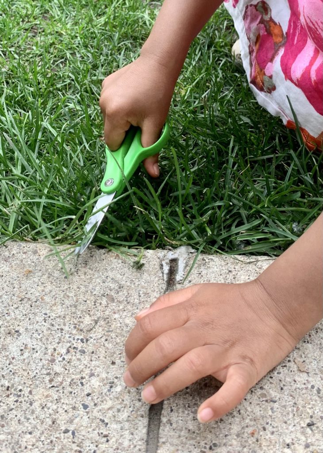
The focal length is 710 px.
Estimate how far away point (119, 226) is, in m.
0.550
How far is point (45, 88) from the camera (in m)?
0.705
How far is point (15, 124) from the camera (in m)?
0.644
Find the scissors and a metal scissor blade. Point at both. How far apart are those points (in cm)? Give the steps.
Scissors: at (119, 176), depth ≈ 54.1 cm
Metal scissor blade: at (94, 220), depth ≈ 53.3 cm
Gap across the image ≈ 3.8 cm
Depth gap = 54.1 - 53.3 = 0.8 cm
Total distance = √(gap across the image² + depth gap²) = √(3.8² + 0.8²) = 3.9 cm
